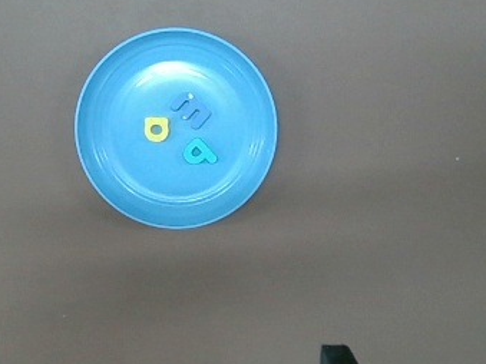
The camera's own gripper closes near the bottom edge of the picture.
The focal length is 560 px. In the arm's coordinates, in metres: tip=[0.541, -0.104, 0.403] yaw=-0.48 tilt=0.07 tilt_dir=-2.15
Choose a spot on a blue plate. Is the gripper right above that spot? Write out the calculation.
Blue plate: pixel (175, 119)
Spot straight below the gripper: (186, 146)
Gap right in the picture: about -0.010 m
Gap up in the picture: about 0.028 m
Picture right, in the arm's axes = (cos(yaw), sin(yaw)) = (cos(-0.48), sin(-0.48)) = (0.887, -0.462)
Picture up, in the arm's axes = (-sin(yaw), cos(yaw)) = (0.462, 0.887)
Move = gap right * picture right + gap up * picture up = -0.010 * (0.887, -0.462) + 0.028 * (0.462, 0.887) = (0.004, 0.029) m
Goal = tip + move = (0.541, -0.104) + (0.004, 0.029) = (0.545, -0.075) m
Length of the move = sqrt(0.004^2 + 0.029^2) = 0.029 m
Lined up (within 0.02 m)? 0.029 >= 0.02, so no
